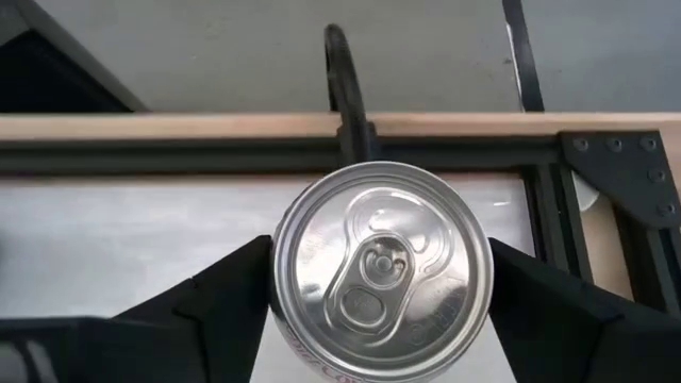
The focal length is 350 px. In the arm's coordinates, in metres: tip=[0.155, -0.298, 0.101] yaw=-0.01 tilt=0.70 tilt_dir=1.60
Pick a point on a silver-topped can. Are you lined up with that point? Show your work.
Silver-topped can: pixel (383, 265)
Where the gripper would land, going straight down: (377, 251)
Offset right in the picture ≈ 0.000 m
Offset up in the picture ≈ -0.008 m
Picture right, in the arm's axes = (cos(yaw), sin(yaw)) = (cos(-0.01), sin(-0.01)) = (1.000, -0.010)
Picture up, in the arm's axes = (-sin(yaw), cos(yaw)) = (0.010, 1.000)
Move = offset right · picture right + offset up · picture up = 0.000 · (1.000, -0.010) + (-0.008) · (0.010, 1.000) = (0.000, -0.008) m
Goal = tip + move = (0.155, -0.298) + (0.000, -0.008) = (0.155, -0.306) m
Length of the move = √(0.000² + (-0.008)²) = 0.008 m
Lined up (within 0.02 m)? 0.008 < 0.02, so yes
